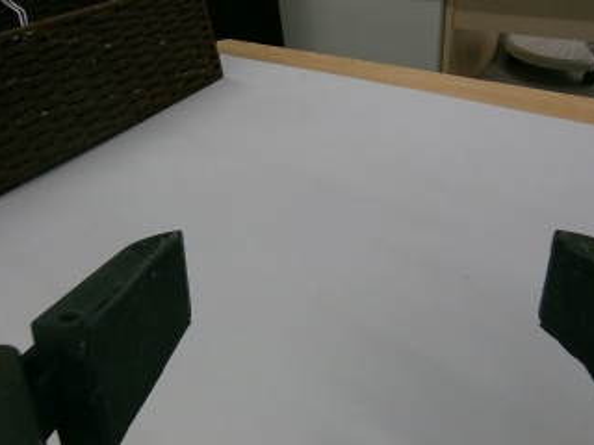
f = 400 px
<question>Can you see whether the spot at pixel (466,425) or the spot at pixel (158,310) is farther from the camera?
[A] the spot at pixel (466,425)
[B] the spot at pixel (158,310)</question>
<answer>[A] the spot at pixel (466,425)</answer>
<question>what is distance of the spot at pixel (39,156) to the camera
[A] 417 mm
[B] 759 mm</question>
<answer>[A] 417 mm</answer>
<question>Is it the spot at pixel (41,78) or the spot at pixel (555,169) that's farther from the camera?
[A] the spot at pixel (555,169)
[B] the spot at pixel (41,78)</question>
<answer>[B] the spot at pixel (41,78)</answer>
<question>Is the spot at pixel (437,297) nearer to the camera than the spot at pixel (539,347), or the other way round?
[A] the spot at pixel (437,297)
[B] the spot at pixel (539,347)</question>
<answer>[B] the spot at pixel (539,347)</answer>
